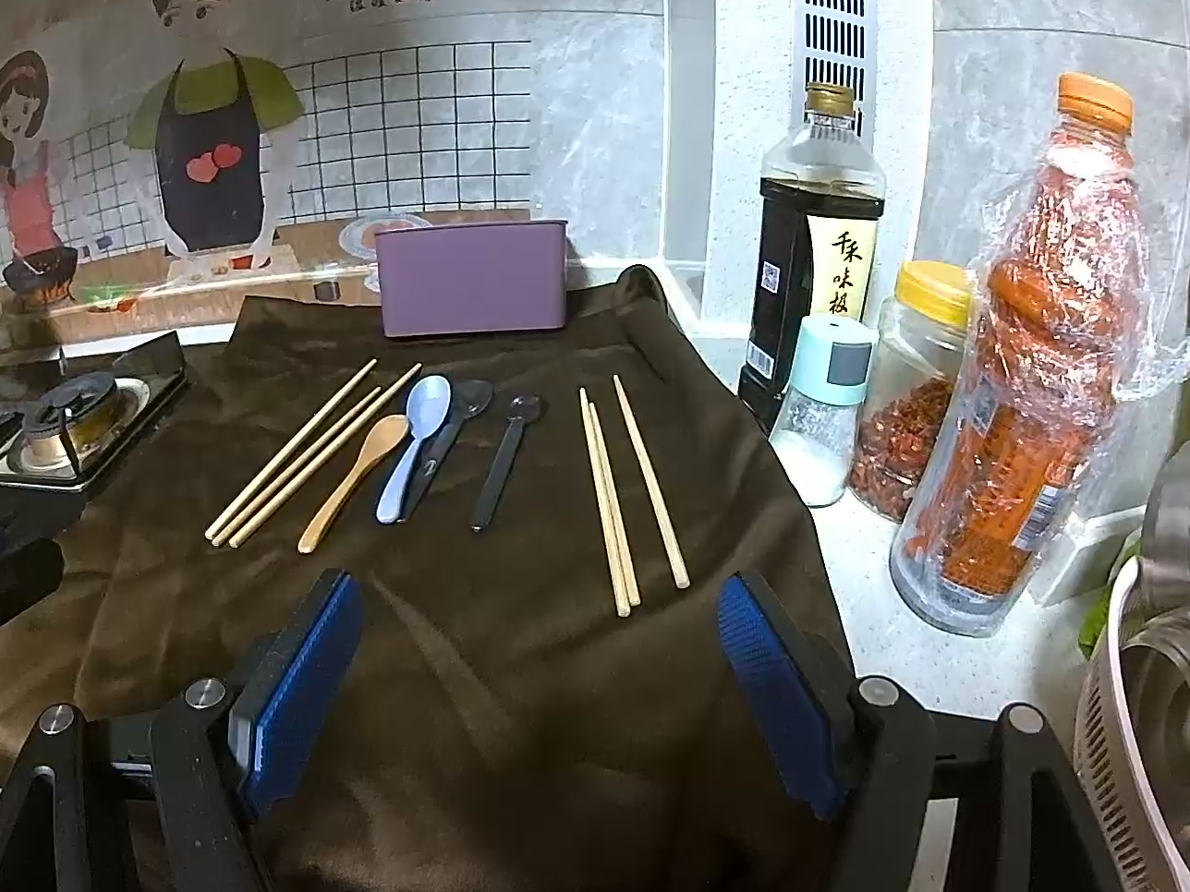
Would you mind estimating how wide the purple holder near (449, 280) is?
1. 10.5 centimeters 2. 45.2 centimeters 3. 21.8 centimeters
1
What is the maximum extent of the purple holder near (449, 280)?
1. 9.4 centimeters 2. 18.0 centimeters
2
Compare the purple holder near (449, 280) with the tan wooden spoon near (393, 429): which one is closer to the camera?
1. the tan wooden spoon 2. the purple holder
1
